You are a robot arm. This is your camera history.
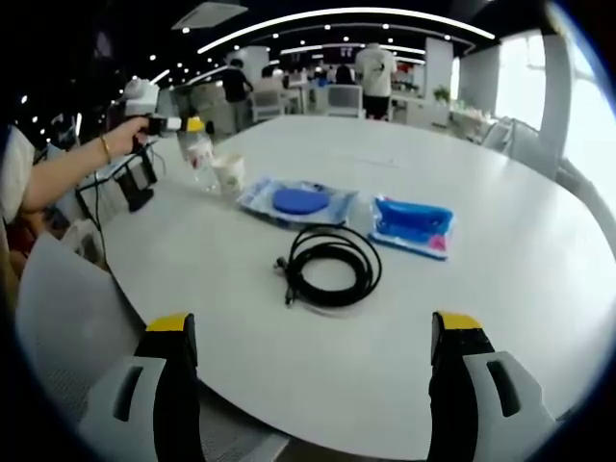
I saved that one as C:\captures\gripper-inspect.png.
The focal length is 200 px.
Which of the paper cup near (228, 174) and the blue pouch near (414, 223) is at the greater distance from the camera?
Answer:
The paper cup.
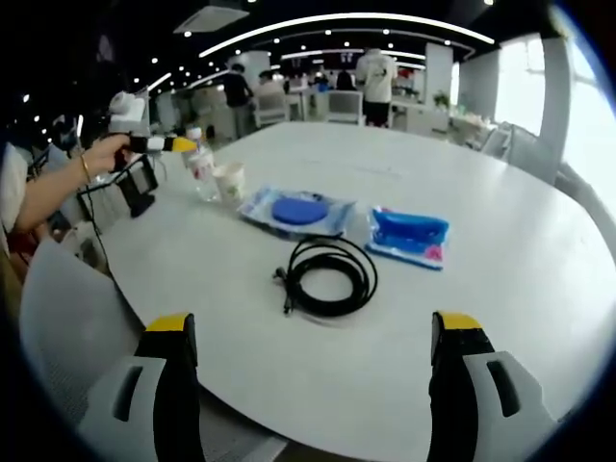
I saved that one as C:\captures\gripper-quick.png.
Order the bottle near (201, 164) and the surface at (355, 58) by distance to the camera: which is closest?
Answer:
The bottle near (201, 164).
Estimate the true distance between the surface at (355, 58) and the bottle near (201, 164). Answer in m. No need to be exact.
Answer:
3.18 m.
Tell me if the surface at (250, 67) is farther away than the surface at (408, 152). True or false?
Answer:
True.
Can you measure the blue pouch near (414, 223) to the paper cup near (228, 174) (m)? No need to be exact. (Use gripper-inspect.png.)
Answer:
0.35 m.
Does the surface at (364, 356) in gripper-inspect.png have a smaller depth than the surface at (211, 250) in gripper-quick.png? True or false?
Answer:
True.
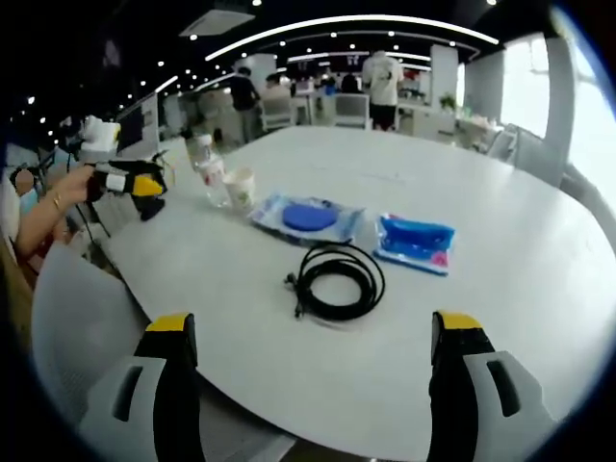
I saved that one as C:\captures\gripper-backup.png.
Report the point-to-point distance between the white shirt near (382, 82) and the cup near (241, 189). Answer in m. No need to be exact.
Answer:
2.59 m.
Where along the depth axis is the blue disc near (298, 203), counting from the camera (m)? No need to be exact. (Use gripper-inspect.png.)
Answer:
0.36 m.
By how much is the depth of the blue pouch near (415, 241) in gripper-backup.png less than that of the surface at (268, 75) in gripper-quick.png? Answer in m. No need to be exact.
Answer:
2.15 m.
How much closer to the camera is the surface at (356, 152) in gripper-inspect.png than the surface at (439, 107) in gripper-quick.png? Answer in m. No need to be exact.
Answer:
1.91 m.
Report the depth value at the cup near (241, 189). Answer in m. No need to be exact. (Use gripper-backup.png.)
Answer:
0.40 m.
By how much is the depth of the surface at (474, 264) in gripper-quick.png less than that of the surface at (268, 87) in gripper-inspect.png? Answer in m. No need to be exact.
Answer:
2.22 m.
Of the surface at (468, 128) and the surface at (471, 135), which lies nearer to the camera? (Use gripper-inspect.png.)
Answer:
The surface at (471, 135).
